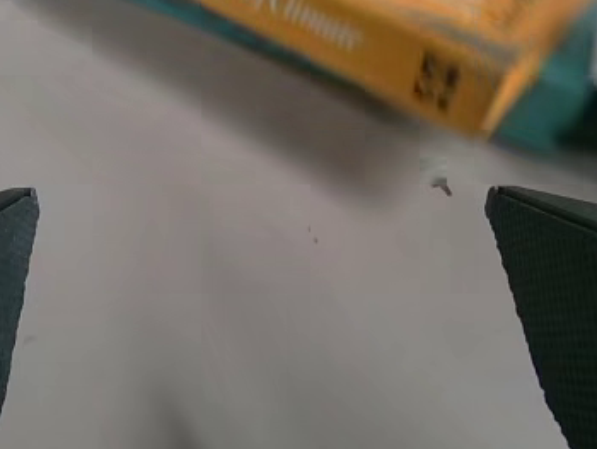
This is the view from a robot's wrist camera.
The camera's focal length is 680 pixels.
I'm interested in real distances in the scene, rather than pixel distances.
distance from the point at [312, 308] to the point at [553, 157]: 12.2 cm
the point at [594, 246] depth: 8.1 cm
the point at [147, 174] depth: 21.5 cm
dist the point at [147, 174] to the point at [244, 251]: 4.3 cm
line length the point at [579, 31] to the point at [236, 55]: 13.2 cm
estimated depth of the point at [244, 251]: 20.1 cm
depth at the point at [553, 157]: 26.0 cm
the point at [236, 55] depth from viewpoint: 26.9 cm
